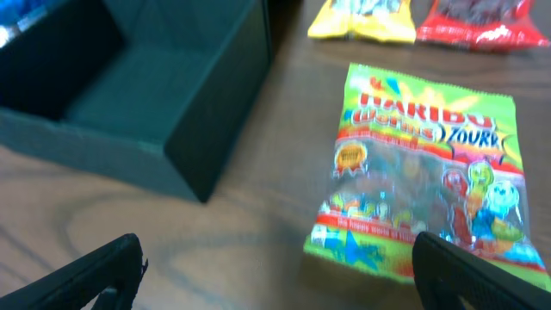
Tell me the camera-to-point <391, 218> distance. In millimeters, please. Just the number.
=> 182
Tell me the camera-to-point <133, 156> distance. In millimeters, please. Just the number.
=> 174
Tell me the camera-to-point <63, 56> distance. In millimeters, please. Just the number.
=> 281
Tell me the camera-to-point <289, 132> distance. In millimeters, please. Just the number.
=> 254
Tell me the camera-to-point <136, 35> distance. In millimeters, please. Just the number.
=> 337
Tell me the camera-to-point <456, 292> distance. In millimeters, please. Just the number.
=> 72
